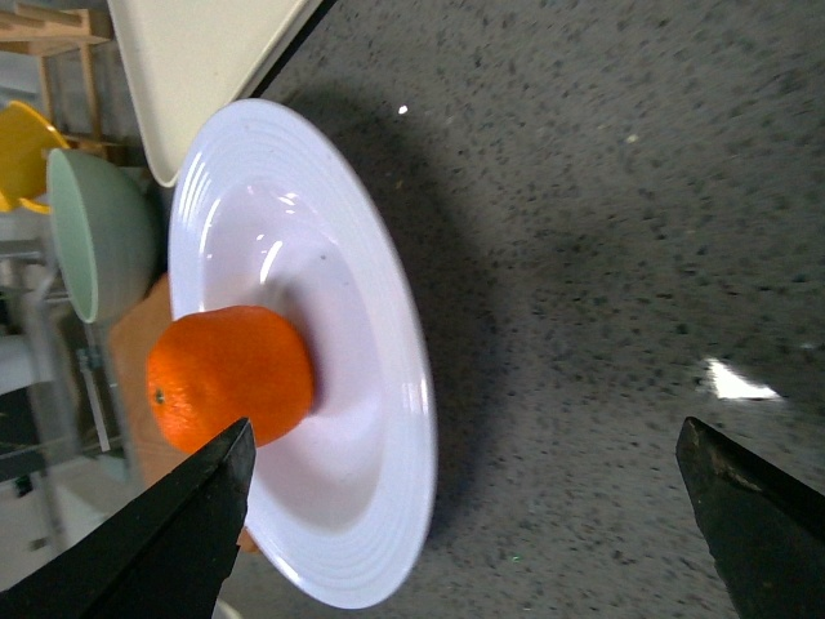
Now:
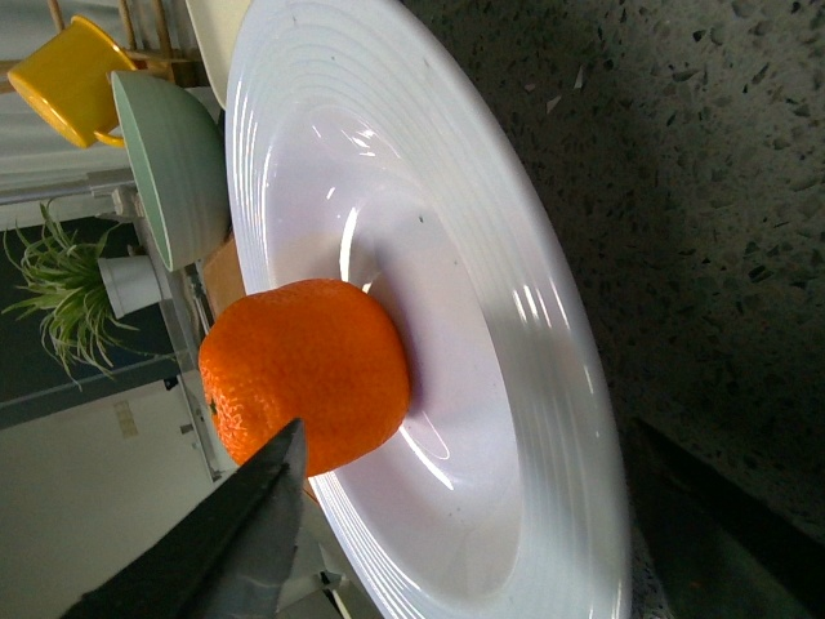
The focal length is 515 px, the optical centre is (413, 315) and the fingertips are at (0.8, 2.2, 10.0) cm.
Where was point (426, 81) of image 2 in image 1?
[330, 164]
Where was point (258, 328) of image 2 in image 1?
[202, 331]
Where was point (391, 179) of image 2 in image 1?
[303, 229]
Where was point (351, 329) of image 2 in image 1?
[270, 336]
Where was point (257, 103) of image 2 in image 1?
[208, 176]
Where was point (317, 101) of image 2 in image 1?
[256, 176]
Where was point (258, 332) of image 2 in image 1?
[203, 334]
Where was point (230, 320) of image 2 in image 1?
[178, 328]
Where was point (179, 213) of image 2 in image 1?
[110, 266]
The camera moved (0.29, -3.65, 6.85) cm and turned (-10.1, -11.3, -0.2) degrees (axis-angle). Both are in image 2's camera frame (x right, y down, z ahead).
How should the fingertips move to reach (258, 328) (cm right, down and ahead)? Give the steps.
In image 1: (202, 331)
Lens distortion: small
Without the rotation = (202, 331) rotated by (10.1, 11.3, 0.2) degrees = (312, 241)
Parallax in y = 241 - 328 = -87 px
Pixels from centre = 241 - 315 = -74 px
Depth = (focal length * move down - pixels from centre * move ahead) / parallax = (515 * (-3.65) - (-74) * 6.85) / (-87) = (-1879.75 - (-506.9)) / (-87) = -1372.85 / (-87) = 15.8 cm
Right of the camera = (x - centre x) * depth / focal length = (258 - 413) * 15.8 / 515 = -4.8 cm
Down from the camera = (y - centre y) * depth / focal length = (328 - 315) * 15.8 / 515 = 0.4 cm
Offset = (right, down, depth) - fingertips = (-4.8, 0.4, 15.8) - (0.8, 2.2, 10.0) = (-5.6, -1.8, 5.8) cm
Between the fingers? no
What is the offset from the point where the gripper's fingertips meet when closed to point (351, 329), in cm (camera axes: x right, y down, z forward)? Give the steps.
In image 1: (270, 336)
Lens distortion: small
Without the rotation = (270, 336) rotated by (10.1, 11.3, 0.2) degrees = (375, 245)
Parallax in y = 245 - 329 = -84 px
Pixels from centre = 245 - 315 = -70 px
Depth = (focal length * move down - pixels from centre * move ahead) / parallax = (515 * (-3.65) - (-70) * 6.85) / (-84) = (-1879.75 - (-479.5)) / (-84) = -1400.25 / (-84) = 16.7 cm
Right of the camera = (x - centre x) * depth / focal length = (351 - 413) * 16.7 / 515 = -2.0 cm
Down from the camera = (y - centre y) * depth / focal length = (329 - 315) * 16.7 / 515 = 0.5 cm
Offset = (right, down, depth) - fingertips = (-2.0, 0.5, 16.7) - (0.8, 2.2, 10.0) = (-2.8, -1.7, 6.7) cm
Between the fingers? no
